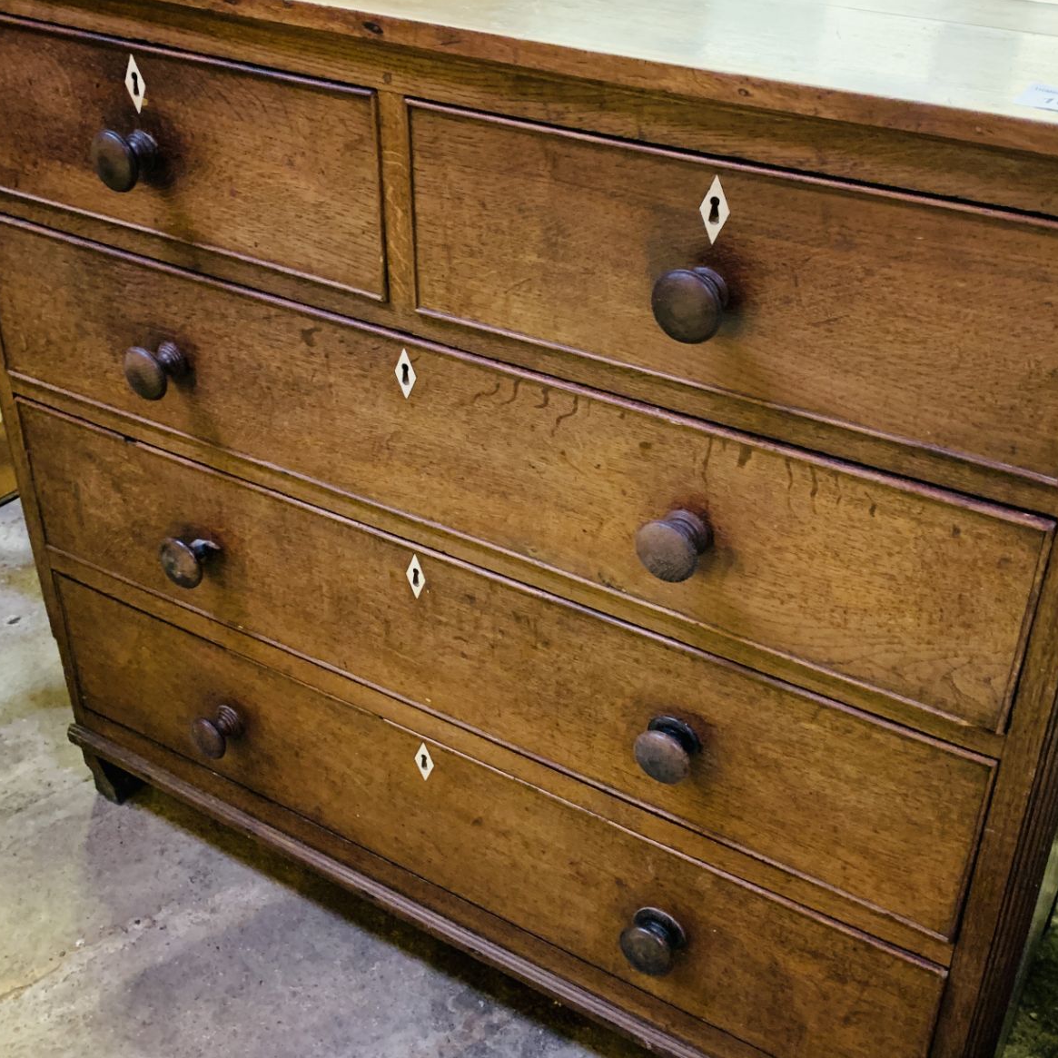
**Which is more close to camera, the top drawer at x=783, y=272 or the bottom drawer at x=519, y=856?**
The top drawer.

**Estimate the true distance between the top drawer at x=783, y=272 and the wooden drawer front at x=558, y=471.**
Roughly 0.27 metres.

**Estimate the distance that separates the bottom drawer at x=519, y=856 and pixel x=946, y=778.**
Roughly 0.44 metres.

**Please report the distance between the lens and the wooden drawer front at x=558, y=471.**
Roughly 1.46 metres.

**How far back from the lens is pixel x=963, y=873?**
Roughly 1.41 metres.

**0.6 metres — is pixel x=703, y=484 closer than that to the camera? (yes/no)**
No.

**How far away does pixel x=611, y=776 sit from the point where this was shot?**
Roughly 1.55 metres.

**Tell me the distance from the camera to pixel x=946, y=778.**
Roughly 1.39 metres.

